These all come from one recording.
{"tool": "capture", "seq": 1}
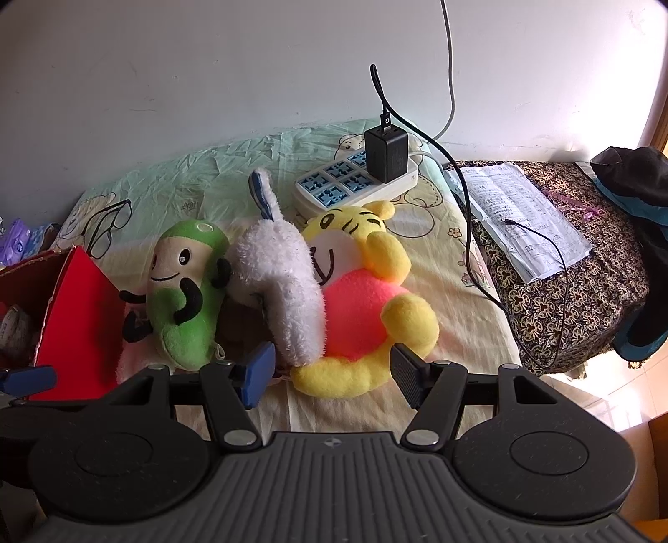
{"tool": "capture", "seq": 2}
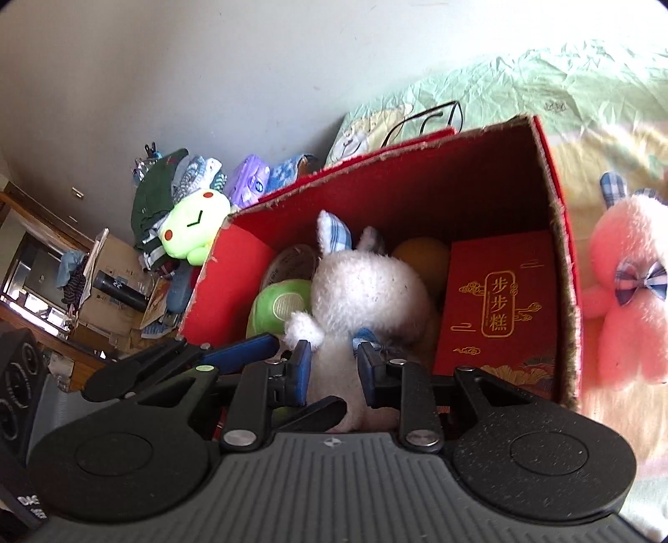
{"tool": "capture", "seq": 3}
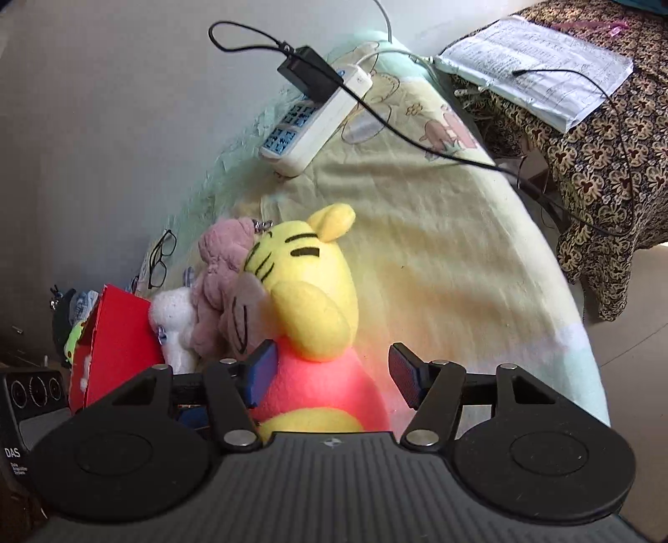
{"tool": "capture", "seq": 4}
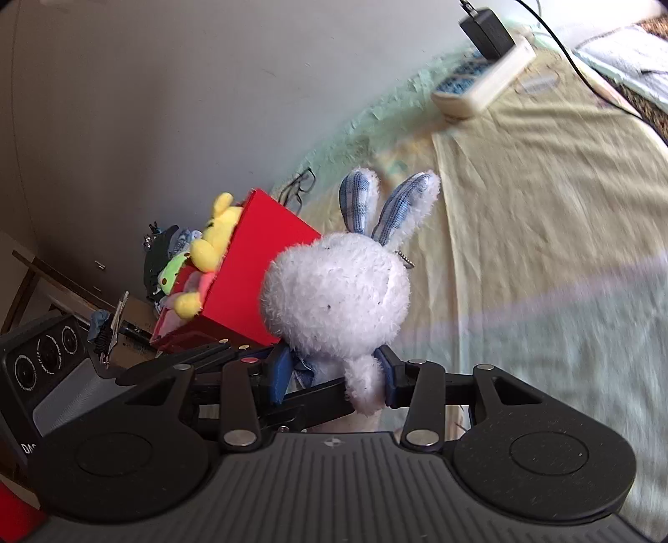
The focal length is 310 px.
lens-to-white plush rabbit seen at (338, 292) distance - 4.5 inches.
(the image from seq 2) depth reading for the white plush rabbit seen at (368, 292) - 6.8 inches.
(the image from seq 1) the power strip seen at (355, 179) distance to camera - 15.5 inches.
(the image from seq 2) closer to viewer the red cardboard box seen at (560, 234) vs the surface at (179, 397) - The surface at (179, 397).
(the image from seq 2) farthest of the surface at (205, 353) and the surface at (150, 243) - The surface at (150, 243).
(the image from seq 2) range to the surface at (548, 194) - 4.2 inches.
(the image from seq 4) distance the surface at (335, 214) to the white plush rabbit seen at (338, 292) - 14.9 inches.
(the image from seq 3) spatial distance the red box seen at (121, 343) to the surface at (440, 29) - 29.6 inches.
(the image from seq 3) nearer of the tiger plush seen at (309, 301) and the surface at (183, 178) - The tiger plush seen at (309, 301).
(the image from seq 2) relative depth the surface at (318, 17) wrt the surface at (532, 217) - 8.6 inches.
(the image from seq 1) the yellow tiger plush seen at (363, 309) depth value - 9.4 inches.
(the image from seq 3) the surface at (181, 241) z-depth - 22.2 inches.
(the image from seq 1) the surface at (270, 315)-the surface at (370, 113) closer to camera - The surface at (270, 315).
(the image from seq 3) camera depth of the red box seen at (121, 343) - 13.0 inches.
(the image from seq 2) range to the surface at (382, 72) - 19.1 inches.
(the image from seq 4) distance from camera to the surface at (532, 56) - 11.1 inches.
